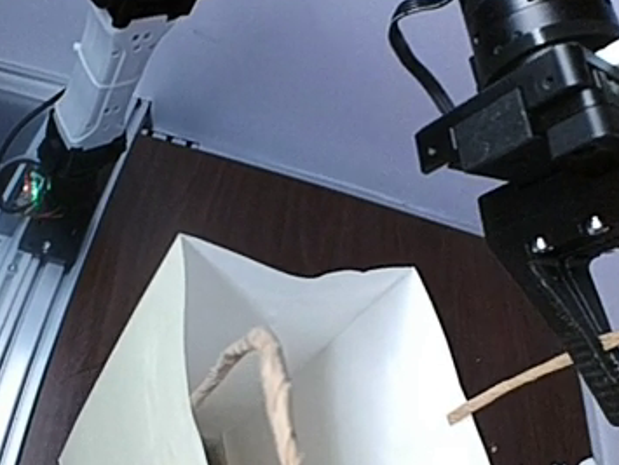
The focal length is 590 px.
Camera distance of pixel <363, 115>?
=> 83.9 centimetres.
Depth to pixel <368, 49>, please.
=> 75.6 centimetres.
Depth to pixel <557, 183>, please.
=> 16.9 centimetres.
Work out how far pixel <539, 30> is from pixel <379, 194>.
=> 78.0 centimetres.
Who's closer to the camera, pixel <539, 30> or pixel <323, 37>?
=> Pixel <539, 30>.
